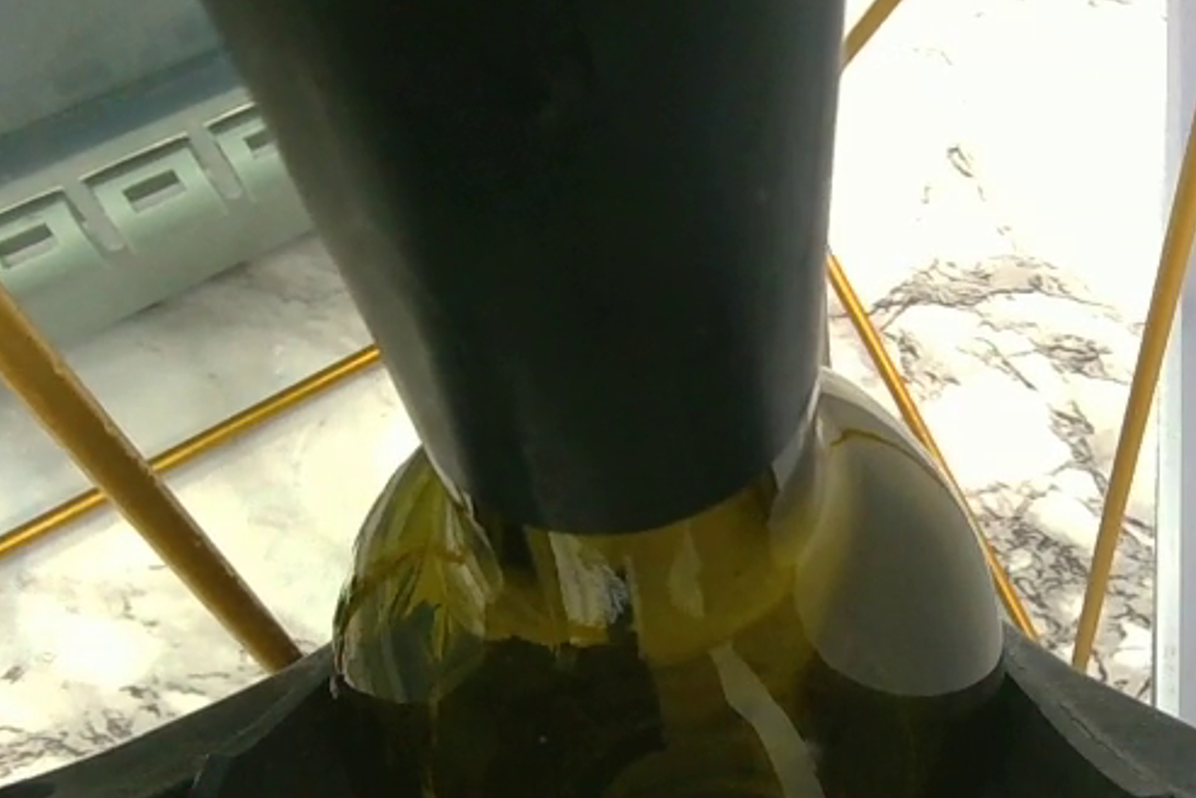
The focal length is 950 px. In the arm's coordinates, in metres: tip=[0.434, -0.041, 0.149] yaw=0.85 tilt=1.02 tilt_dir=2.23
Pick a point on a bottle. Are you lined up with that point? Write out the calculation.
Bottle: pixel (668, 634)
Spot straight below the gripper: (695, 619)
Gap right in the picture ≈ -0.018 m
Gap up in the picture ≈ -0.001 m
Picture right, in the arm's axes = (cos(yaw), sin(yaw)) = (cos(0.85), sin(0.85)) = (0.660, 0.751)
Picture up, in the arm's axes = (-sin(yaw), cos(yaw)) = (-0.751, 0.660)
Move = gap right × picture right + gap up × picture up = -0.018 × (0.660, 0.751) + (-0.001) × (-0.751, 0.660) = (-0.011, -0.014) m
New position = tip + move = (0.434, -0.041) + (-0.011, -0.014) = (0.423, -0.055) m
Length of the move = √((-0.011)² + (-0.014)²) = 0.018 m
Lined up (within 0.02 m)? 0.018 < 0.02, so yes
